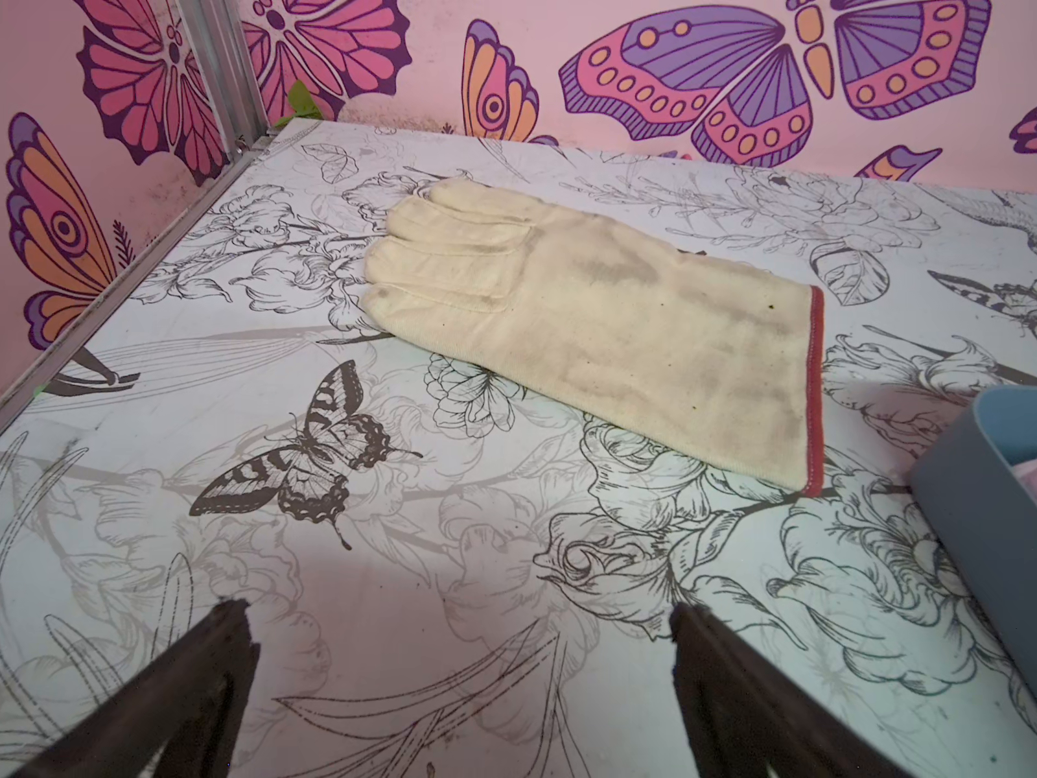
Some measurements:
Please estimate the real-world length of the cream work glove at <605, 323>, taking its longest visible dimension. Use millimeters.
240
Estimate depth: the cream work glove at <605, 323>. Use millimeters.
222
